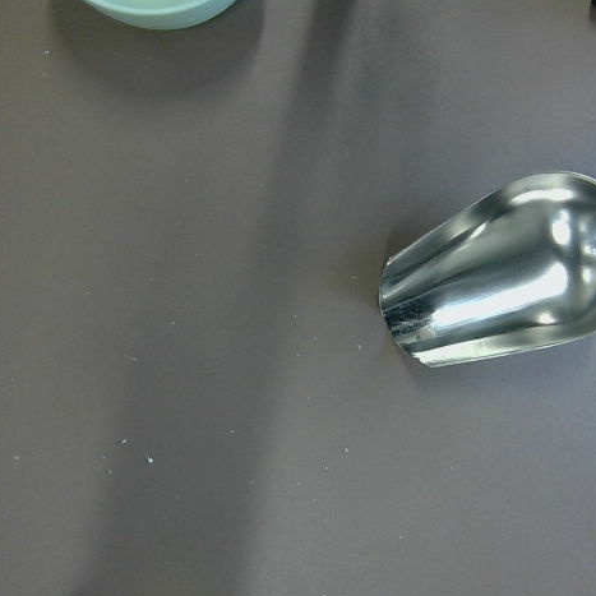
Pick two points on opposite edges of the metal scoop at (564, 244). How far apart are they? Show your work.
Real size ≈ 9.2 cm
Endpoints: (551, 174), (582, 336)
Apparent size = √((582 - 551)² + (336 - 174)²) = 165 px
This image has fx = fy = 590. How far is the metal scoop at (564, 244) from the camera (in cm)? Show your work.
Depth = focal length · real size / apparent size = 590 · 9.2 / 165 = 32.9 cm
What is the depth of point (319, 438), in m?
0.357
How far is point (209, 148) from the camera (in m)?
0.368
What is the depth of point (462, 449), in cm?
35.9
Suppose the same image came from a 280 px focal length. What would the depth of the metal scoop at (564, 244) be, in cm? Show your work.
Depth = focal length · real size / apparent size = 280 · 9.2 / 165 = 15.6 cm
